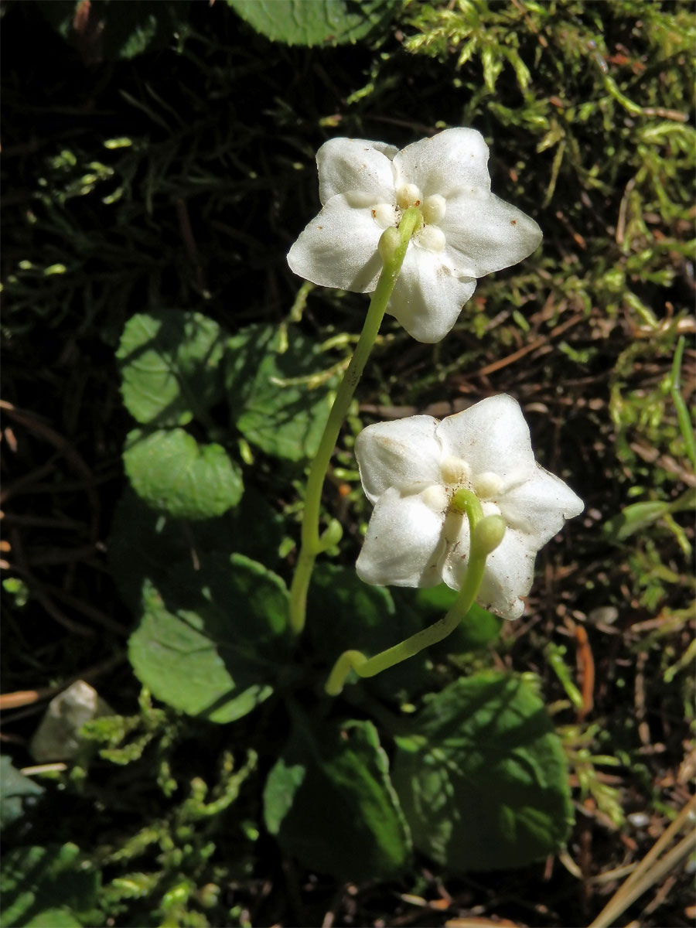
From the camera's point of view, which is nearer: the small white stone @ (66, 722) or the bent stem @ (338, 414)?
The nearer one is the bent stem.
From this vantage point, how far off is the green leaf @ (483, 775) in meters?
Maybe 0.123 m.
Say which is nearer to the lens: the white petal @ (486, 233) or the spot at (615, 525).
It looks like the white petal @ (486, 233) is nearer.
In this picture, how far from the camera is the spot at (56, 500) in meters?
It's 0.130 m away.
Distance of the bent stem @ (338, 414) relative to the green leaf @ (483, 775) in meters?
About 0.045 m.
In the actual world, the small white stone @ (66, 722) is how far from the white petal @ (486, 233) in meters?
Close to 0.061 m.
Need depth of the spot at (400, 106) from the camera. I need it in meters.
It's 0.126 m away.
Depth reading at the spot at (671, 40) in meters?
It's roughly 0.129 m from the lens.
